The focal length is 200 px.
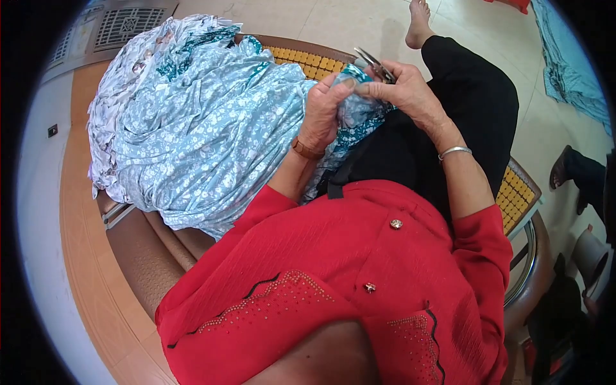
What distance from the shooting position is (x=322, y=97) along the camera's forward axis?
0.740 feet

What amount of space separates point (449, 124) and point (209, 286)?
0.970 feet

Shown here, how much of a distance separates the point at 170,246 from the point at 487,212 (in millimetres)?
735

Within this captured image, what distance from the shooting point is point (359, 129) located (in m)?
0.31

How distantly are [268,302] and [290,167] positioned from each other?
203mm

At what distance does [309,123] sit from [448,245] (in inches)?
10.21

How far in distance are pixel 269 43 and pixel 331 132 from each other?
1.307ft

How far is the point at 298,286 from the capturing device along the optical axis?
0.14 meters

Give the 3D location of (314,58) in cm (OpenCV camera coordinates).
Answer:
(-1.2, -33.6, 38.6)

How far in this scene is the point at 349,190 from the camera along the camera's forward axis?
299 mm

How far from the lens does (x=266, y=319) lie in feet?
0.36

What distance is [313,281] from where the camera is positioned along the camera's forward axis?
14.2 centimetres

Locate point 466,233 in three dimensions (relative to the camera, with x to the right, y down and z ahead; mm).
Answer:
(200, 47, 209)

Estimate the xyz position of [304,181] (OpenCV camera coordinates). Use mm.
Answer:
(-23, -27, 317)

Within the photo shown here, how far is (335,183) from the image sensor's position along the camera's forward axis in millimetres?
318

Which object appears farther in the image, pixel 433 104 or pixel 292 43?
pixel 292 43

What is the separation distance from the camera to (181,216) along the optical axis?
0.31 m

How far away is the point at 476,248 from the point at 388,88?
0.23m

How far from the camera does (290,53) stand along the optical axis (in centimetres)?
40.2
